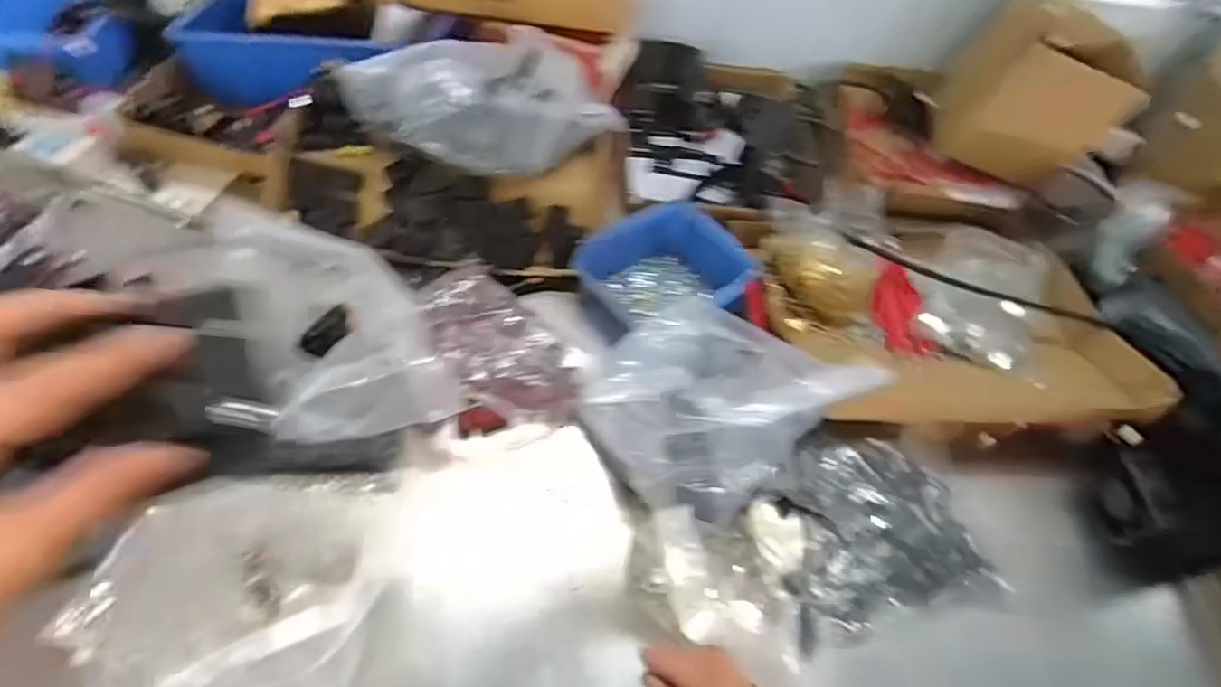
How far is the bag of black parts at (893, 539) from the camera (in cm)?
44.8
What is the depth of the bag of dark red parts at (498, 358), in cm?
50.5
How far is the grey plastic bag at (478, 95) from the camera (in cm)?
55.1
